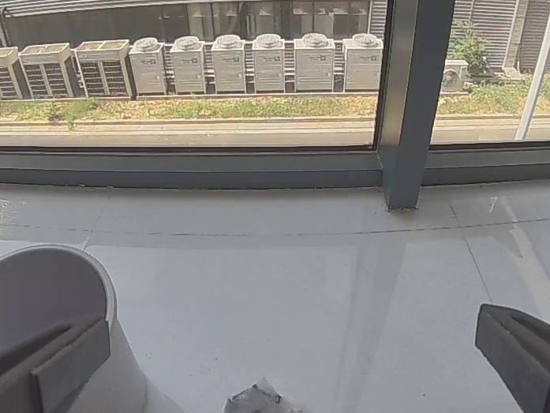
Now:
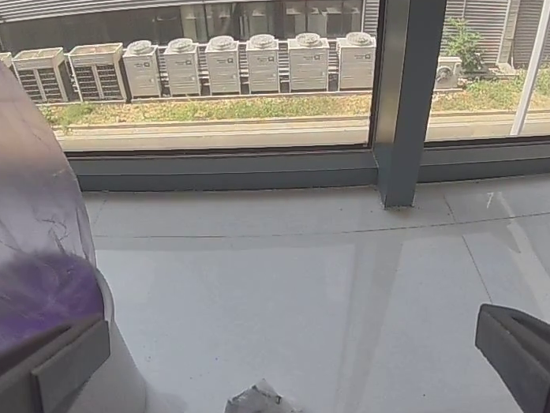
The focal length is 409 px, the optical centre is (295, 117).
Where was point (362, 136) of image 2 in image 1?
[367, 137]
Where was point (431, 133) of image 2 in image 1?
[436, 136]
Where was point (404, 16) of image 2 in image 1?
[411, 19]
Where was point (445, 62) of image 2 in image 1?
[451, 65]
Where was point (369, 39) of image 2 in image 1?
[376, 40]
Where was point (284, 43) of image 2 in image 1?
[290, 43]
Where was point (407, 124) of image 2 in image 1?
[412, 126]
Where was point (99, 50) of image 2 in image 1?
[106, 47]
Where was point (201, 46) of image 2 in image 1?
[207, 44]
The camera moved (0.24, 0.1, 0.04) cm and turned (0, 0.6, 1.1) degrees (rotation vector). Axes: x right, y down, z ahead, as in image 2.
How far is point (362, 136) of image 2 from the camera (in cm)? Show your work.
In image 1: (367, 137)
Lens distortion: small
Without the rotation = (367, 137) rotated by (0, -0.6, -1.1) degrees = (363, 136)
Shift in x = 363 - 362 = 1 px, too small to triangulate
Depth: about 97.6 cm
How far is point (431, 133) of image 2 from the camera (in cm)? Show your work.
In image 1: (436, 136)
Lens distortion: small
Without the rotation = (436, 136) rotated by (0, -0.6, -1.1) degrees = (432, 133)
Shift in x = 432 - 431 = 1 px, too small to triangulate
Depth: about 97.1 cm
